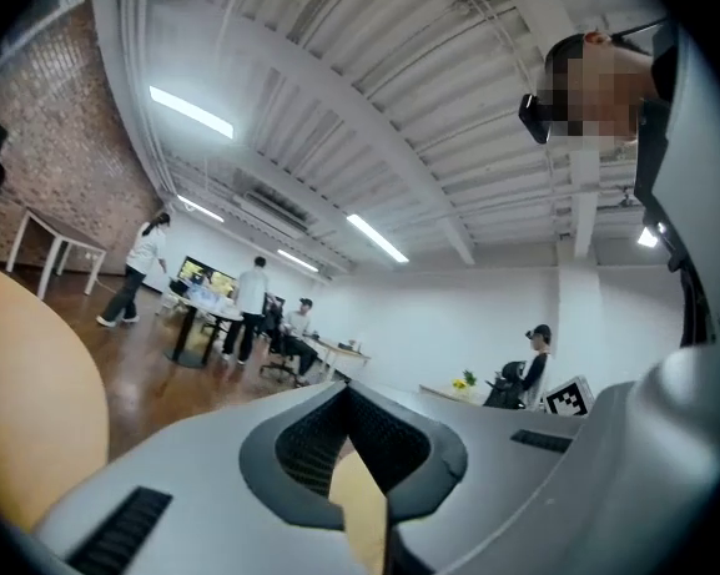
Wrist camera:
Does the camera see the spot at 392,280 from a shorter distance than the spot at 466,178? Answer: no
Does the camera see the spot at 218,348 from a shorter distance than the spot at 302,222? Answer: yes
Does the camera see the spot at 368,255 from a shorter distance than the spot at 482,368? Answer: no
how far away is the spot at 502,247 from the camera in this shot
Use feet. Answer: roughly 8.3 ft
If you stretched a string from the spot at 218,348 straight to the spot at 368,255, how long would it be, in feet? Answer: roughly 12.1 ft
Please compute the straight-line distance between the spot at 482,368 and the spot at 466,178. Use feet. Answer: roughly 8.0 ft
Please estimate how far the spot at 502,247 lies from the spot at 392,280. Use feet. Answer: roughly 7.3 ft
